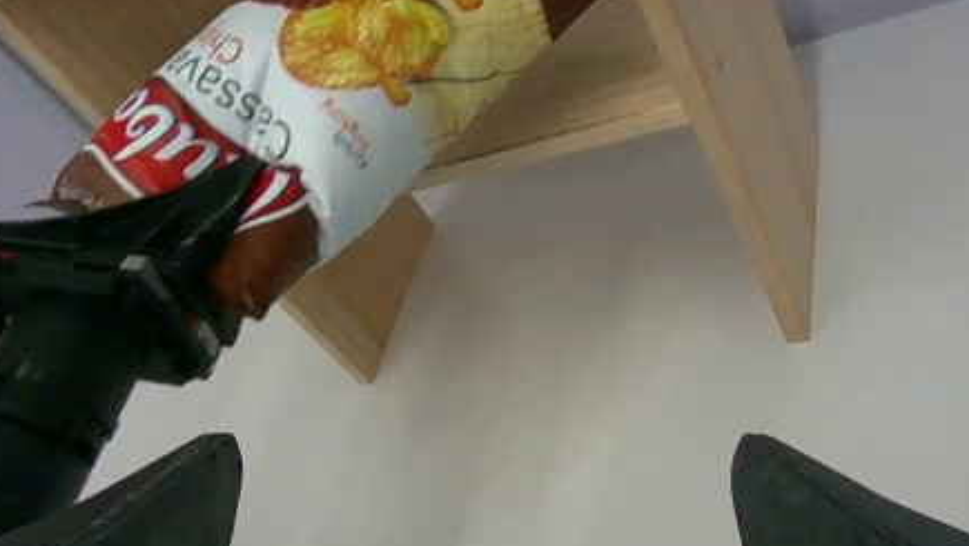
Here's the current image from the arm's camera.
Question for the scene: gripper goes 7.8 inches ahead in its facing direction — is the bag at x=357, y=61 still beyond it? Yes.
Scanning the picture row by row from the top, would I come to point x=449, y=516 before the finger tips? No.
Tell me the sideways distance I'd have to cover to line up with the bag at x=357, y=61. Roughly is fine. Looks like 6 centimetres to the left.
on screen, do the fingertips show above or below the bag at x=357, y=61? In the image, the fingertips are below the bag at x=357, y=61.
